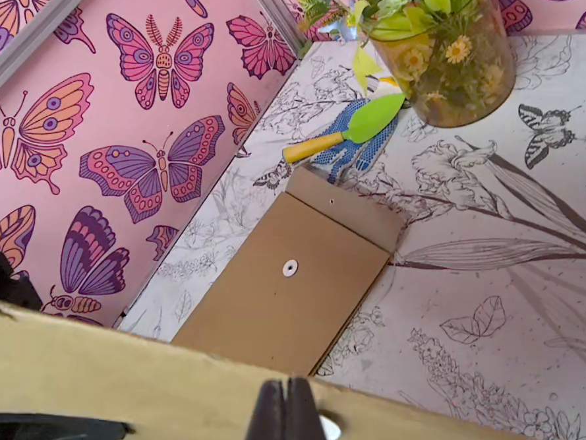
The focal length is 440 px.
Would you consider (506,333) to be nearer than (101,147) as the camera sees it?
Yes

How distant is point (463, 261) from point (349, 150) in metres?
0.257

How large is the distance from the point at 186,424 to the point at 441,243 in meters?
0.423

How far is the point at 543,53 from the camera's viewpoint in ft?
1.914

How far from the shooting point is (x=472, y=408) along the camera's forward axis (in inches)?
17.43

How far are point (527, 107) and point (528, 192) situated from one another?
120mm

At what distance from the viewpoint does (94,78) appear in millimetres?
747

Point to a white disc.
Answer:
(329,427)

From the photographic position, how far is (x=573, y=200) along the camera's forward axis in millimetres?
474

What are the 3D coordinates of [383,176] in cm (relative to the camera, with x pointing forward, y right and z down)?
(63.7, 12.9, -6.2)

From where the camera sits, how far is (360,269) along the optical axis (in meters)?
0.576

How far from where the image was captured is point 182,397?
158 mm

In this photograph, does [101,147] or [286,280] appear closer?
[286,280]

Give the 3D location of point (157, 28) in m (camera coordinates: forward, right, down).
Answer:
(0.793, -0.256, -0.337)

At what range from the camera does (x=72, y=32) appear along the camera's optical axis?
70.6cm

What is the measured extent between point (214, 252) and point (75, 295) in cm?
28.4

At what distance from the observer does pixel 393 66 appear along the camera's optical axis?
1.839 feet

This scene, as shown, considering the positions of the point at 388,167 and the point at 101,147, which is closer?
the point at 388,167
